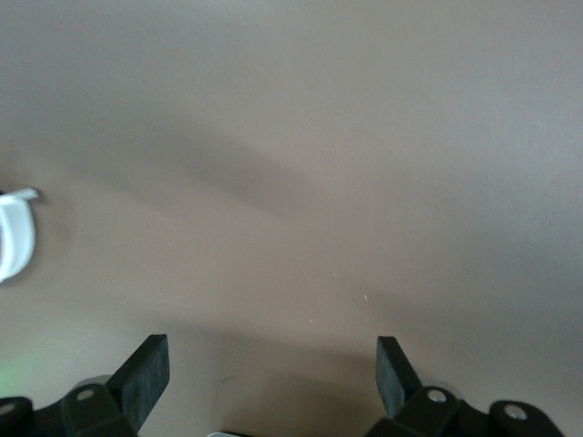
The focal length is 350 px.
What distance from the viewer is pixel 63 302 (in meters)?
0.379

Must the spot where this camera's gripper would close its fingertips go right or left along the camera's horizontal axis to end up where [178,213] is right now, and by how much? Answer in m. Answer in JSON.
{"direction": "left", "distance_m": 0.095}

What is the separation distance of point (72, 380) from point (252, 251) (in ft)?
0.978

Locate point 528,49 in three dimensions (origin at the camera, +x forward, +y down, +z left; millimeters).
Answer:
(236, -117, -158)

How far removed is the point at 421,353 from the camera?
33.7cm

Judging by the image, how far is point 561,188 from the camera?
0.265 m

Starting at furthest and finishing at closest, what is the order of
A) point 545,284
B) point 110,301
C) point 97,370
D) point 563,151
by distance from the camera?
point 97,370
point 110,301
point 545,284
point 563,151

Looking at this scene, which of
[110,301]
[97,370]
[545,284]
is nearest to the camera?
[545,284]

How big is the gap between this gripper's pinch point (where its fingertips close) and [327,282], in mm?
164

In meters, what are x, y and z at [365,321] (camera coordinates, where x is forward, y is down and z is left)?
(0.333, 0.094, -0.067)

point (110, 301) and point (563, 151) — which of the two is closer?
point (563, 151)

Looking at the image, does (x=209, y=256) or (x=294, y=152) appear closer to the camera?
(x=294, y=152)

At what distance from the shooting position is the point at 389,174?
28.0 centimetres

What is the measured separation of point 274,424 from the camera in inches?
15.72

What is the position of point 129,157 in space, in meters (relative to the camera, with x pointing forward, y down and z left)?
(0.307, -0.056, 0.144)

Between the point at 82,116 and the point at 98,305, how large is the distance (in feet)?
0.640

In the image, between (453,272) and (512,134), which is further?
(453,272)

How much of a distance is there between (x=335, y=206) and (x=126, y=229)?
0.199 meters

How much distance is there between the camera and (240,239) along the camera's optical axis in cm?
32.0

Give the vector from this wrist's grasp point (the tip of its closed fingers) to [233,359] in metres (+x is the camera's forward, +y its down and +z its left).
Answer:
(0.208, 0.083, 0.054)

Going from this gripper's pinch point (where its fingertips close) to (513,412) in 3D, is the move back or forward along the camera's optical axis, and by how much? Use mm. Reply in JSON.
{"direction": "back", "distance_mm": 71}

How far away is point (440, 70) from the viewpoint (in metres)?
0.249

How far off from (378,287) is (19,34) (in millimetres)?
365

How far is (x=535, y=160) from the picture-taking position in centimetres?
26.0

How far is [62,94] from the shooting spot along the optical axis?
29.5 cm

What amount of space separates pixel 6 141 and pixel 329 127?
0.957 feet

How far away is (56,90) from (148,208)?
121 mm
